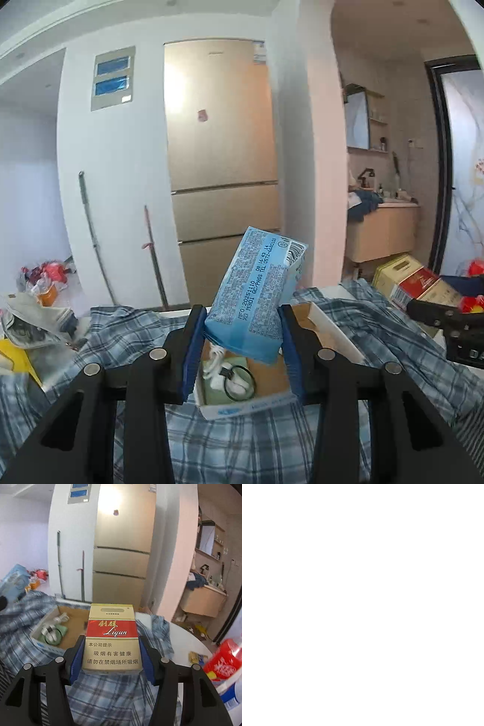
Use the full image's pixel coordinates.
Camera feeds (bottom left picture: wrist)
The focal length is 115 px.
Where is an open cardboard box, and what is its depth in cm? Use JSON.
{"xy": [74, 625], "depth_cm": 39.0}
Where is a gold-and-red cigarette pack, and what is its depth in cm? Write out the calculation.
Position in the image: (112, 638)
Edge pixels: (86, 636), (138, 638)
Size in pixels = √((138 − 86)² + (638 − 636)²) = 52 px
Physical size ≈ 5.4 cm
Depth = focal length × physical size ÷ size in pixels = 115 × 5.4 ÷ 52 = 11.9 cm
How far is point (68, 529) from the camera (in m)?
1.288
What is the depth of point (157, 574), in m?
1.465
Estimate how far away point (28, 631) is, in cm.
33.0
